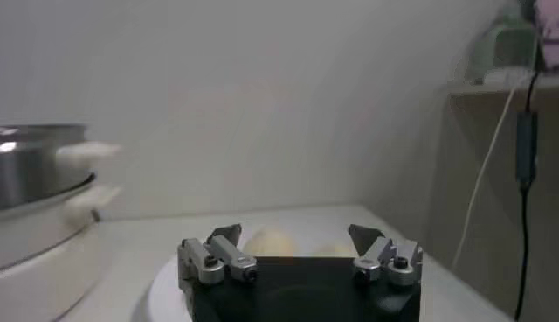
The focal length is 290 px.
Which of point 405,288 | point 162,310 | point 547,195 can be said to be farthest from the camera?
point 547,195

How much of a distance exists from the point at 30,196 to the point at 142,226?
0.334 metres

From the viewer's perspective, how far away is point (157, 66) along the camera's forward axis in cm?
58.1

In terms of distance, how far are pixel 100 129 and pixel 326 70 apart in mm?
498

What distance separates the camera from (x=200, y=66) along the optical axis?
596 mm

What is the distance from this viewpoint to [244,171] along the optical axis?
0.658 m

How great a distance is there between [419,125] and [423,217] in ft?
0.827

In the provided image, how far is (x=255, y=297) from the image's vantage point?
132mm

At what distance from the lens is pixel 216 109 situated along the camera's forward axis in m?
0.619

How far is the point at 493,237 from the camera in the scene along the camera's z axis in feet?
2.673

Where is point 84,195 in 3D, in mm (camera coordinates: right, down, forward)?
(-248, 41, 354)

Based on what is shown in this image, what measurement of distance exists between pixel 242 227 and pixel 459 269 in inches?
25.85

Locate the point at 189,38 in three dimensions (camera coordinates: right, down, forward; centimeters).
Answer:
(-19.0, -25.3, 58.2)

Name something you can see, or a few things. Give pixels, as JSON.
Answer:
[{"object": "baozi", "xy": [268, 241]}]

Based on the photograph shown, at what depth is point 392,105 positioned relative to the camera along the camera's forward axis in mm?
695

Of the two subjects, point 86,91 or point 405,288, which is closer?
point 405,288

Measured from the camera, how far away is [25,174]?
28.1 centimetres

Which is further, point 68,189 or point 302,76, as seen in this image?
point 302,76
